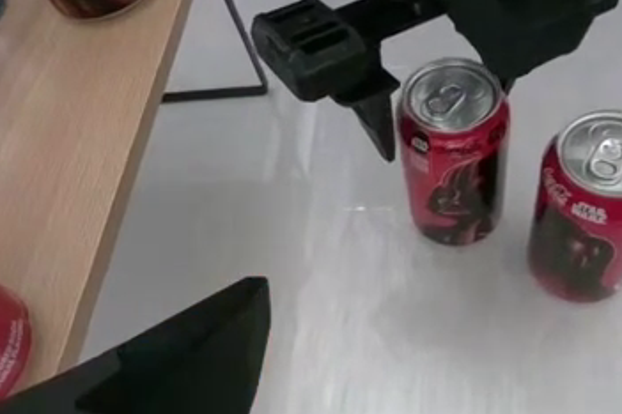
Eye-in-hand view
Is the red cola can seen at (450, 105) the wrong answer to 'which is more to the left in this image, the red cola can seen at (450, 105) or the red Coca-Cola can seen at (605, 193)?' -> no
If you crop this photo from the top edge downward, is the red cola can seen at (450, 105) the last of the two to be cut away, compared with the red Coca-Cola can seen at (605, 193)? -> no
Suppose the red Coca-Cola can seen at (605, 193) moved straight down the image without any sideways drift. Would it end up in the right half of the frame? -> yes
Does the left side of the frame lie nearer to the red cola can seen at (450, 105) than the right side does? -> no
Which has less clearance from the photo's bottom edge, the red Coca-Cola can seen at (605, 193) or the red cola can seen at (450, 105)? -> the red Coca-Cola can
